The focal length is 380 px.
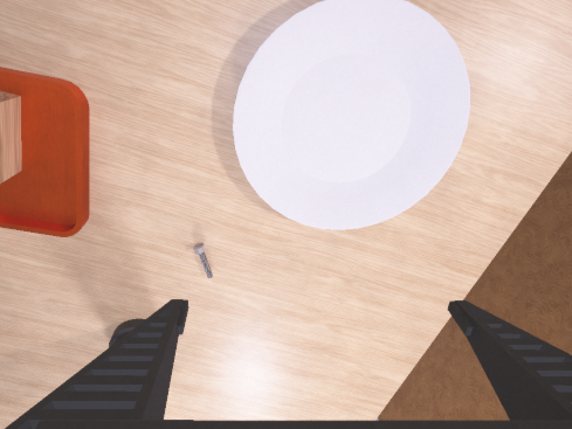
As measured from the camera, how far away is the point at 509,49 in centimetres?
39.9

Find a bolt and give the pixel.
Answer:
(200, 250)

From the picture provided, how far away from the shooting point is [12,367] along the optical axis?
54.8 centimetres

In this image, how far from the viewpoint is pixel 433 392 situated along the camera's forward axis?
0.910m

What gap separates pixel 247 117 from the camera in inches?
15.27

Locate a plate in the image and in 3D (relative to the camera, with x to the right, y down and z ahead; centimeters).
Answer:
(351, 111), at (6.9, -11.1, 40.9)

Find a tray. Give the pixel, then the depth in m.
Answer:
(45,149), 0.400 m

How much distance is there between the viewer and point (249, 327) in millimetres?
543

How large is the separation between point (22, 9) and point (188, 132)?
0.637ft

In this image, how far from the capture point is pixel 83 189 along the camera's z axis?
410 mm

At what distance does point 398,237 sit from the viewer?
49.2 cm

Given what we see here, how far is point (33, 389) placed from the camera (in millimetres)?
572

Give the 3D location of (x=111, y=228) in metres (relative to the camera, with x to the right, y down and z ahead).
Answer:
(-0.219, 0.017, 0.454)

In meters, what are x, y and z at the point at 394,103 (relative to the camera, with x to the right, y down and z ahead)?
(0.114, -0.119, 0.409)

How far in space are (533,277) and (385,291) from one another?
0.398 m

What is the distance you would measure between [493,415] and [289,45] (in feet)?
2.521
